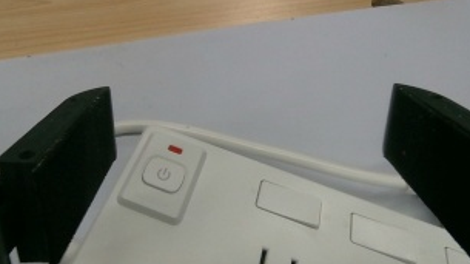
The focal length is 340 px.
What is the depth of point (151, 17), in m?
0.291
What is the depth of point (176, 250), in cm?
13.4
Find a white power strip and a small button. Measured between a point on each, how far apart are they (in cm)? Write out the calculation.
White power strip: at (205, 209), depth ≈ 14.6 cm
Small button: at (162, 176), depth ≈ 15.0 cm
Gap in the image plane ≈ 2.3 cm
Depth gap = 15.0 - 14.6 = 0.4 cm
Total distance = √(gap in the image plane² + depth gap²) = √(2.3² + 0.4²) = 2.3 cm
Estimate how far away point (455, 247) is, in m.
0.152
